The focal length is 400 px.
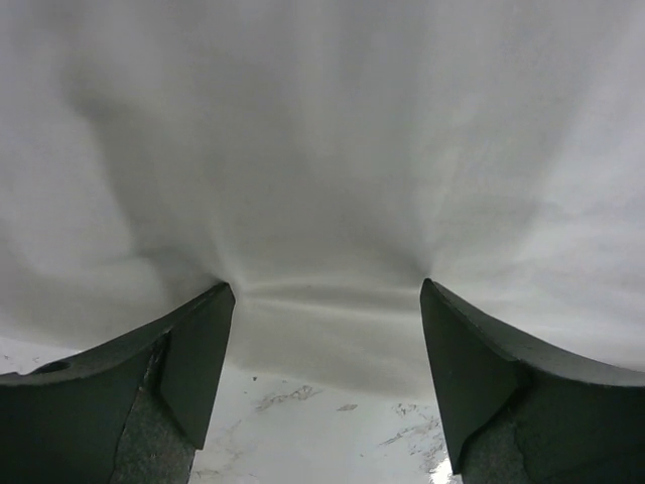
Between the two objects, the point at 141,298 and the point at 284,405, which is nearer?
the point at 141,298

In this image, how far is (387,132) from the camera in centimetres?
12.2

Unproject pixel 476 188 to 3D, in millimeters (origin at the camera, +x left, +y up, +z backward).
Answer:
(-52, 20, -138)

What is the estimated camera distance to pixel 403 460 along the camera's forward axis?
26.6 cm

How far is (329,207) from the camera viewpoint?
0.135 m

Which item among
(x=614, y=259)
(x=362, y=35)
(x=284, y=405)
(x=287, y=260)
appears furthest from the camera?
(x=284, y=405)

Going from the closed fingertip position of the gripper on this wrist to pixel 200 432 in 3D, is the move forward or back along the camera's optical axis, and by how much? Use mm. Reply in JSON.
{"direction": "back", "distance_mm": 36}

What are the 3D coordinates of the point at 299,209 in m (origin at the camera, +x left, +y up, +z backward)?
(0.010, 0.012, -0.134)

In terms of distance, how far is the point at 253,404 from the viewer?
0.201m

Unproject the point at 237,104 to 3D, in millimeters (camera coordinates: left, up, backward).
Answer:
(25, 39, -110)

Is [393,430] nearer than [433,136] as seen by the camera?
No

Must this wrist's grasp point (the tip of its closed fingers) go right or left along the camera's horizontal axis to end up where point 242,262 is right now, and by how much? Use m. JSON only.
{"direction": "left", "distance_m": 0.030}

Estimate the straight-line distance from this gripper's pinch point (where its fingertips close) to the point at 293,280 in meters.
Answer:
0.013

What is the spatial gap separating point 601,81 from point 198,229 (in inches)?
5.38

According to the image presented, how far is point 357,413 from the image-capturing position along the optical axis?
0.221m

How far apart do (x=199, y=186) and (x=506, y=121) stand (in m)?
0.099

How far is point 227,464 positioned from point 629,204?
248 millimetres

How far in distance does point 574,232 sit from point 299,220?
11.1 cm

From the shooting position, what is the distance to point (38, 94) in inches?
4.02

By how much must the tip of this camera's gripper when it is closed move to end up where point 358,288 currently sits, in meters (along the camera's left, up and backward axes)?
(-0.014, 0.000, -0.012)

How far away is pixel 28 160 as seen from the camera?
0.112m

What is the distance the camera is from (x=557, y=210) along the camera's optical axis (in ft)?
0.491

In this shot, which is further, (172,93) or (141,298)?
(141,298)

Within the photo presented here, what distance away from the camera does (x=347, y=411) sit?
218 millimetres

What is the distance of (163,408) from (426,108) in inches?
4.22

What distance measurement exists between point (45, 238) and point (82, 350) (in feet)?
0.187

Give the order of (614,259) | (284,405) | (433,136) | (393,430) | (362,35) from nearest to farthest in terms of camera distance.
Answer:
(362,35) → (433,136) → (614,259) → (284,405) → (393,430)
